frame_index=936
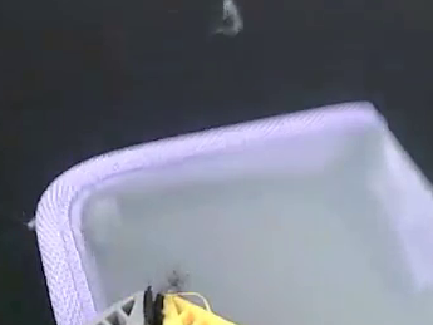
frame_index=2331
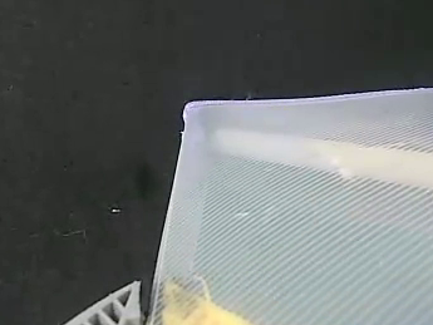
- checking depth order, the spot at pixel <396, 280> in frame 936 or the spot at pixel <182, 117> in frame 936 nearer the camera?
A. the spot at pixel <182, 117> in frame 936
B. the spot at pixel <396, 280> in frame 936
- B
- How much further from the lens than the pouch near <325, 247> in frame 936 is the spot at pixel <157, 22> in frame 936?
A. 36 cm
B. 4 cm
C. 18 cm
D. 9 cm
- D
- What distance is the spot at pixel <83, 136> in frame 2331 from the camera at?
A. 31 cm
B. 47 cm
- A
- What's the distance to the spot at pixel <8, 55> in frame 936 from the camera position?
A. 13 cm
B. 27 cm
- B
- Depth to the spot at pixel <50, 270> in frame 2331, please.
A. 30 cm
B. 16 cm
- A
